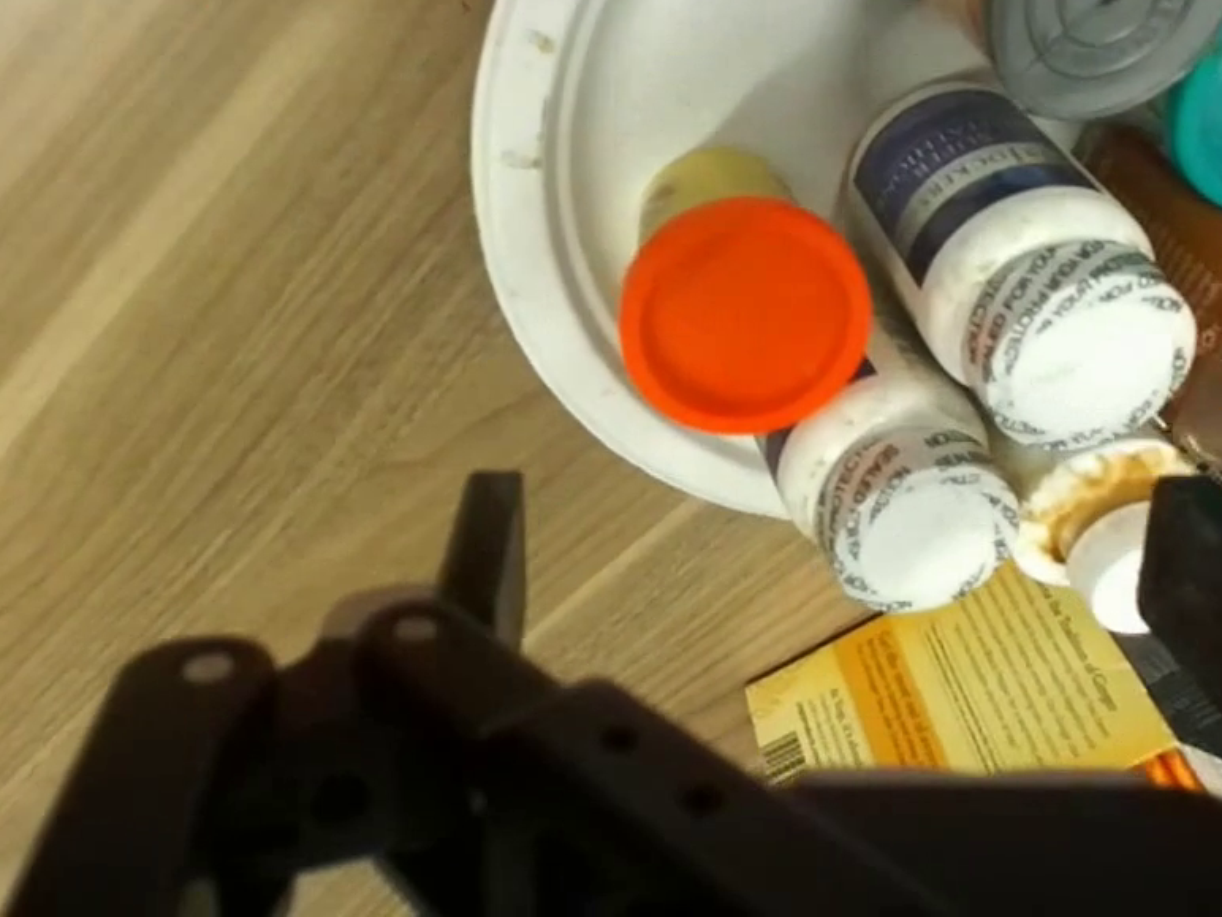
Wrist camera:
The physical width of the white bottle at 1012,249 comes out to 1.6 inches.
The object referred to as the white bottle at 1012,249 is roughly 3.3 inches long.
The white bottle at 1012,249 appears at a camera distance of 8.2 inches.
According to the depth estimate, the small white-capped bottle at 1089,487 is 9.0 inches from the camera.
